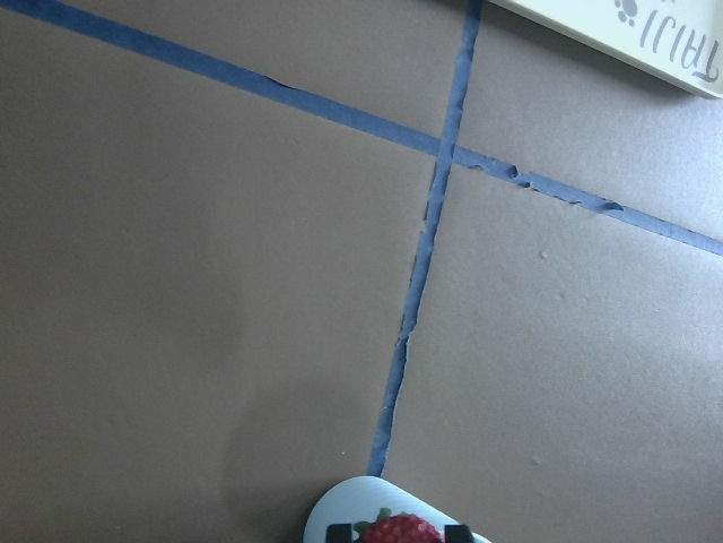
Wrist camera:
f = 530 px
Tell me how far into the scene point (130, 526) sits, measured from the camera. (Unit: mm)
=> I'd estimate 235 millimetres.
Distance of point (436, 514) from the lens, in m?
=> The depth is 0.228 metres.
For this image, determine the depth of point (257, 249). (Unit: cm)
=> 25.3 centimetres or so.
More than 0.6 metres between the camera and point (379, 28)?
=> No
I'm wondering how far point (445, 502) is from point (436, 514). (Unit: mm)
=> 76 millimetres or so.
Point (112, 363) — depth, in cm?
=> Around 23.1 centimetres.
